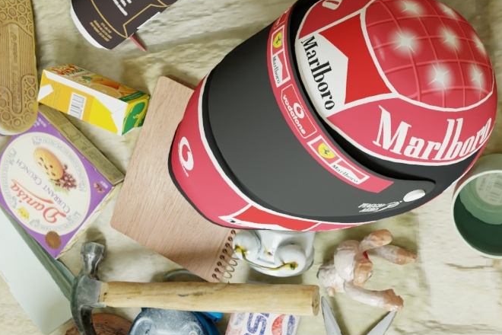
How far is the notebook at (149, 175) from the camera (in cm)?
83.1
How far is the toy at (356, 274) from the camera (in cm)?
76.1
